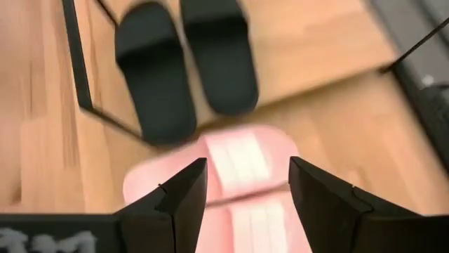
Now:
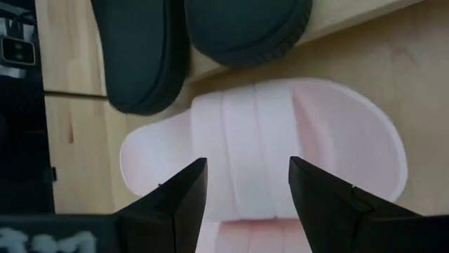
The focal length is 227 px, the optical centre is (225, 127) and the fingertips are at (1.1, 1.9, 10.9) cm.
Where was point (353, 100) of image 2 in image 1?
[281, 140]
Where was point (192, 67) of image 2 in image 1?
[197, 119]
